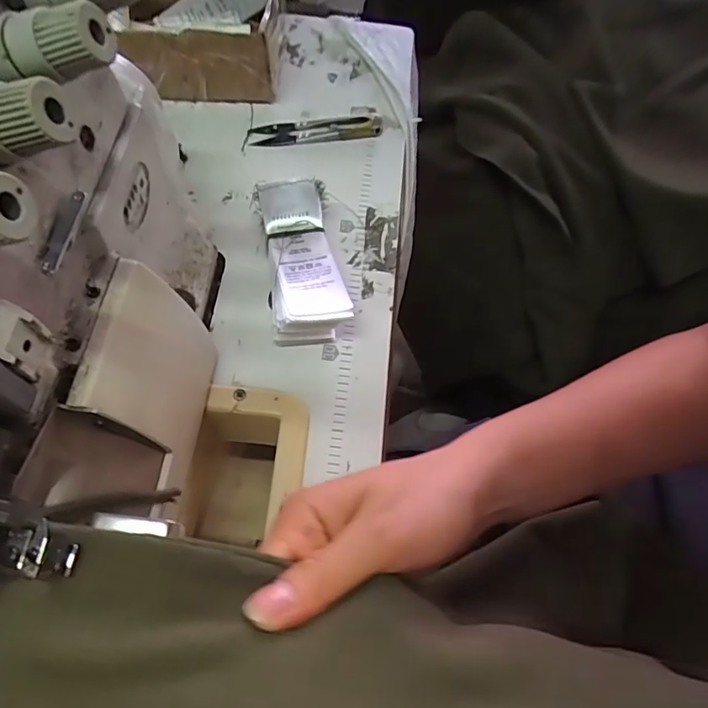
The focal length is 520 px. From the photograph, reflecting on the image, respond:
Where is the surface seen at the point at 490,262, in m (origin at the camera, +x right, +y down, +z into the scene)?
(0.177, -0.118, 0.672)

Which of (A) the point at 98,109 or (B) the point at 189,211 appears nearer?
(A) the point at 98,109

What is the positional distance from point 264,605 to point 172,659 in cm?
3.3

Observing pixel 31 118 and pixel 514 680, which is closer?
pixel 31 118

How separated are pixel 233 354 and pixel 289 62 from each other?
26.9 centimetres

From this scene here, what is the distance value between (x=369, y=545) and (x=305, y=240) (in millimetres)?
204

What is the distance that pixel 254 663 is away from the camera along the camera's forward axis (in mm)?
170

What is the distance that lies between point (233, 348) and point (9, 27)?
0.650 ft

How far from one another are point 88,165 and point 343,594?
0.652 feet

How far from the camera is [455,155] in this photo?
67.3cm

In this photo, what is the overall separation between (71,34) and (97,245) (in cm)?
9.1

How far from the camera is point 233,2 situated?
1.401ft

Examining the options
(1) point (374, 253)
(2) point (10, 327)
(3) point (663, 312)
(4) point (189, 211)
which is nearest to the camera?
(2) point (10, 327)

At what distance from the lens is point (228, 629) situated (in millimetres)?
174

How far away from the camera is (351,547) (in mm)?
197

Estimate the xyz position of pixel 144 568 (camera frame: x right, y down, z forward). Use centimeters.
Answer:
(-7.0, 7.2, 17.3)

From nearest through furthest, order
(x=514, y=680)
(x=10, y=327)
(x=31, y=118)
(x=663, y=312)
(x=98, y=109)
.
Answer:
1. (x=31, y=118)
2. (x=10, y=327)
3. (x=514, y=680)
4. (x=98, y=109)
5. (x=663, y=312)

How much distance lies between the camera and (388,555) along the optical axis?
0.20 metres

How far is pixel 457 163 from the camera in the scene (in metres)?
0.68

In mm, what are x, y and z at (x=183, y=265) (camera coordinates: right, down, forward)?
(-104, -54, 317)

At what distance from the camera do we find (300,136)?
40.2 cm

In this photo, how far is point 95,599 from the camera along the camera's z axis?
6.59 inches

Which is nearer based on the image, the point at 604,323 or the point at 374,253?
the point at 374,253
